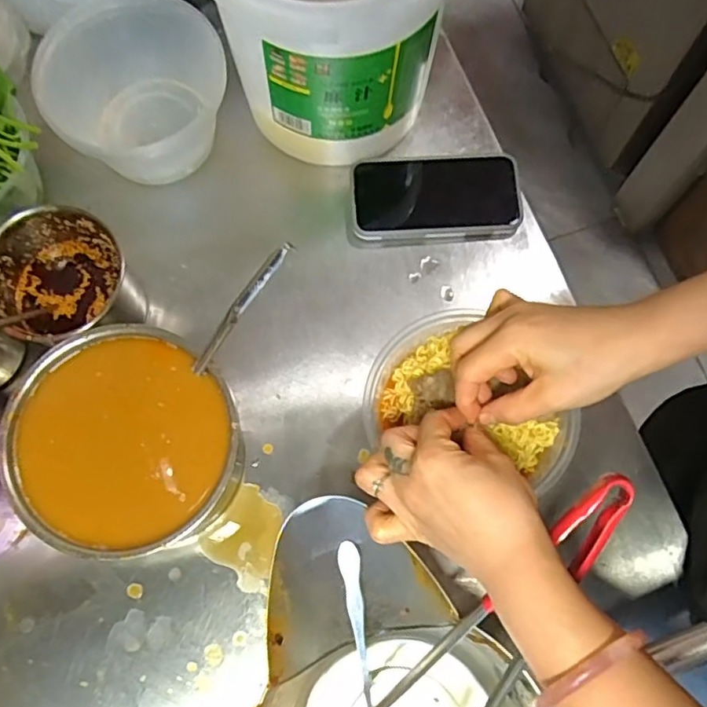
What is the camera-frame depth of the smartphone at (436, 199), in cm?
57.5
